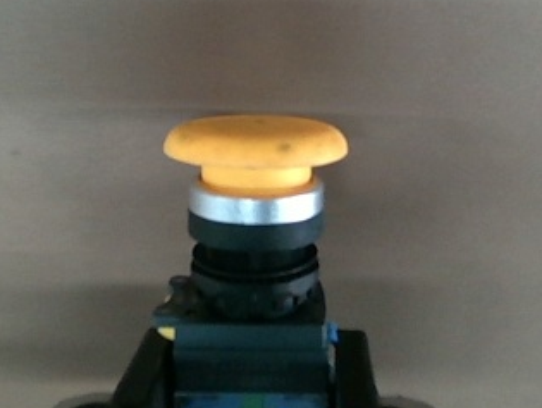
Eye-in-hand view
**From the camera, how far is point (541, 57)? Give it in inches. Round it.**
Around 6 inches.

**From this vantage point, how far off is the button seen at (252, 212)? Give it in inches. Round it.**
5 inches from the camera.

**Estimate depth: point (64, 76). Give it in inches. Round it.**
6 inches.

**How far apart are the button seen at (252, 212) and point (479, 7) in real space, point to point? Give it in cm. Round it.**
Somewhere around 8 centimetres.

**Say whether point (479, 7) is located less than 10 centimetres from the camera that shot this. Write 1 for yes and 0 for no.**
0

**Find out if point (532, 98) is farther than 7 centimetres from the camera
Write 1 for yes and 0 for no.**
1

